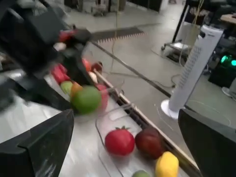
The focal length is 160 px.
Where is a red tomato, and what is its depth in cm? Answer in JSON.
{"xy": [119, 140], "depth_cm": 35.9}
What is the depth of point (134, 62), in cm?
274.3
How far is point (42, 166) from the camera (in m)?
0.068
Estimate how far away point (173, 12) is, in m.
6.038
